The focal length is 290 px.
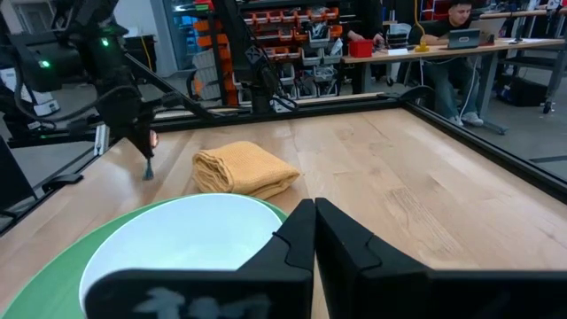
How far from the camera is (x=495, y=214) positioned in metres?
0.332

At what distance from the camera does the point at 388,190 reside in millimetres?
401

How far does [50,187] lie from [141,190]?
17.6 cm

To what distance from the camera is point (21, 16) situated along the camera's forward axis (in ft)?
13.821

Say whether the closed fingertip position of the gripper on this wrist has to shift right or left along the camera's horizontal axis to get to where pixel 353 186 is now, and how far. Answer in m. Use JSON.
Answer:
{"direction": "right", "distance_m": 0.089}

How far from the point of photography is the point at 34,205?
444mm

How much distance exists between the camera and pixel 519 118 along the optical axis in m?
2.849

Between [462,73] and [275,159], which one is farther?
[462,73]

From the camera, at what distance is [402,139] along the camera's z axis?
560 millimetres

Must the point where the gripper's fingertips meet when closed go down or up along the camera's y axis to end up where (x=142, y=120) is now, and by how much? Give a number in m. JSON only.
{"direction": "up", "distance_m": 0.084}

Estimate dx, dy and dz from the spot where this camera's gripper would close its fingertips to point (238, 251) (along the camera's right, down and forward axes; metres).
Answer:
(-0.058, 0.074, 0.181)

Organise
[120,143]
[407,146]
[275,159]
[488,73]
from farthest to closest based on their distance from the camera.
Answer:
[488,73], [120,143], [407,146], [275,159]

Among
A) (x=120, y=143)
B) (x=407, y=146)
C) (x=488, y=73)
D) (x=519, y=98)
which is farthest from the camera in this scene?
(x=519, y=98)

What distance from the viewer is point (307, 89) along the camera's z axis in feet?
8.024

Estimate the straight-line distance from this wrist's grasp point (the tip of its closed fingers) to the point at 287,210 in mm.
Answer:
273

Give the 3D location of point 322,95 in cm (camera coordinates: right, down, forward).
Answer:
(31.8, -55.4, 243.6)

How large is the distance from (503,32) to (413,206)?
3501mm

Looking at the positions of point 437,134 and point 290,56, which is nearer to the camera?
point 437,134

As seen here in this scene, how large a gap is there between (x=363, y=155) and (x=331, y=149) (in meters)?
0.064

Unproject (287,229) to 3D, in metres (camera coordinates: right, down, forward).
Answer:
(0.000, 0.019, 0.077)

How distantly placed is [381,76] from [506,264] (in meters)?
3.706

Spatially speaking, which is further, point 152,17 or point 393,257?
point 152,17

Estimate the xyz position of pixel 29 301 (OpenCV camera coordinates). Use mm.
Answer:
(-212, 117, 234)

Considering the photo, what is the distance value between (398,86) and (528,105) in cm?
140.7

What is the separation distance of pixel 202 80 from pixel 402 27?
2.004 m

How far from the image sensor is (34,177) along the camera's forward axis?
251.2 cm

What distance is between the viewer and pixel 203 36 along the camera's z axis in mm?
2573
